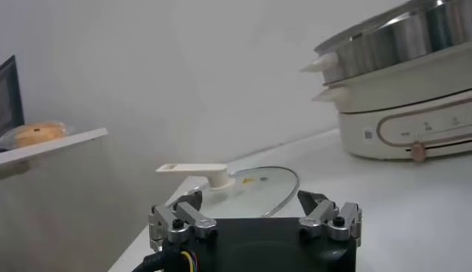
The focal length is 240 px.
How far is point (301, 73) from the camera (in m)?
0.743
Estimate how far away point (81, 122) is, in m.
0.839
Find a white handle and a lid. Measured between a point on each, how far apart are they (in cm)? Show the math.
White handle: at (328, 60), depth ≈ 40.8 cm
Lid: at (262, 190), depth ≈ 43.4 cm
Gap in the image plane ≈ 24.8 cm
Depth gap = 43.4 - 40.8 = 2.6 cm
Total distance = √(gap in the image plane² + depth gap²) = √(24.8² + 2.6²) = 24.9 cm
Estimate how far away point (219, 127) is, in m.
0.794
